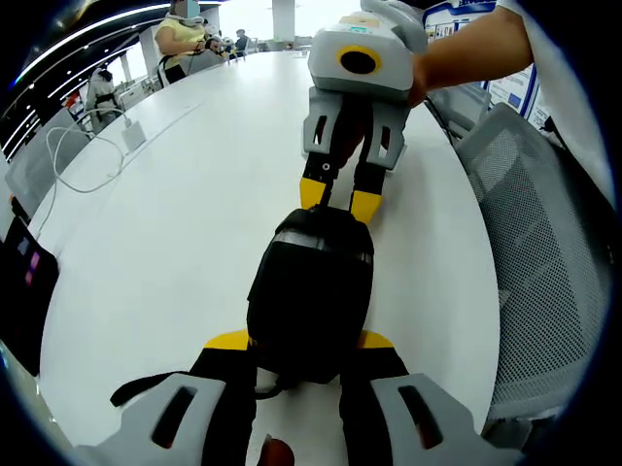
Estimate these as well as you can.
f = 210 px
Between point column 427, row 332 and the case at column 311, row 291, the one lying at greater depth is point column 427, row 332.
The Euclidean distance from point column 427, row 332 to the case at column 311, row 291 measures 137 millimetres.
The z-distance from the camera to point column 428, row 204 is 210 millimetres.
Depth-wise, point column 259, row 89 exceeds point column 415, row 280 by 281 millimetres.
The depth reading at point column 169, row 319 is 136 millimetres.
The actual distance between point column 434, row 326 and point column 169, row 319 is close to 225 millimetres.
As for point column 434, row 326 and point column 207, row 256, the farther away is point column 207, row 256.
